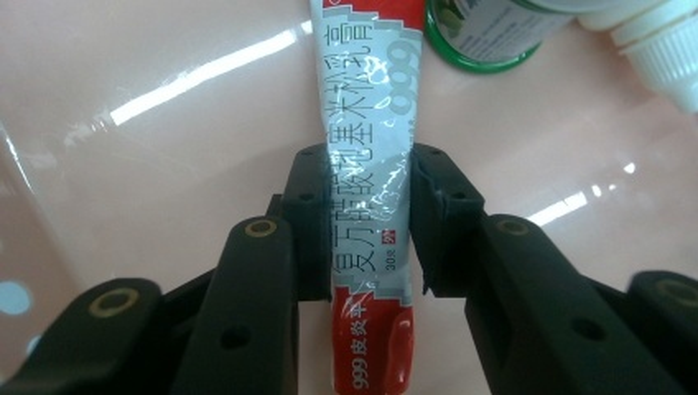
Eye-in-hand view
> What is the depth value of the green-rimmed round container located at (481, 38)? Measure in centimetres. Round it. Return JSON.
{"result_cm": 9}
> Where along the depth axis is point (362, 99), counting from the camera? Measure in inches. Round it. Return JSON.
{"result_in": 3}
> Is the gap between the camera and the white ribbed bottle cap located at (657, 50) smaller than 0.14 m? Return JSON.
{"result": true}
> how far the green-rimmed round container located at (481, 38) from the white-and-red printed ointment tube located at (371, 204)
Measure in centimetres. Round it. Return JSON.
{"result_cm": 5}
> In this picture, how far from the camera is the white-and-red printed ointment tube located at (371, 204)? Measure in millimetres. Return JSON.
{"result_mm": 90}
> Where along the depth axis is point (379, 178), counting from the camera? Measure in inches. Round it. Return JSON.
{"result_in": 4}
